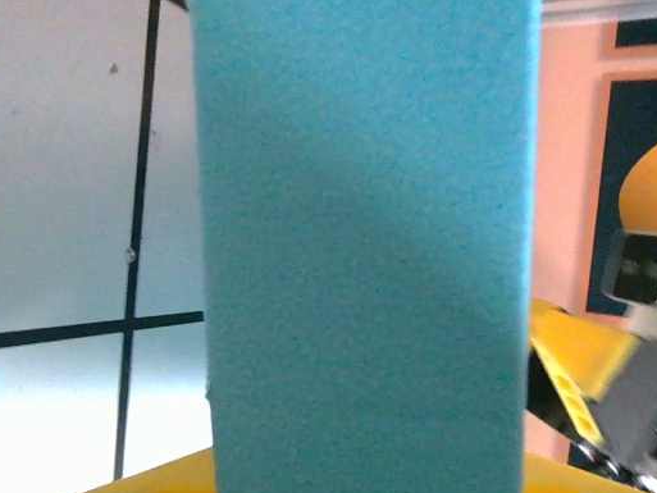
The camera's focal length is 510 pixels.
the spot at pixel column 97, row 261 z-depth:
14.3 cm
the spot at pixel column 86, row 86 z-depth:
13.6 cm
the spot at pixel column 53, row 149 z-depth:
12.9 cm
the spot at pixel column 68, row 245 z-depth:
13.5 cm
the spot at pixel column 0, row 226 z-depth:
12.0 cm
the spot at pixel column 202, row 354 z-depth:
18.2 cm
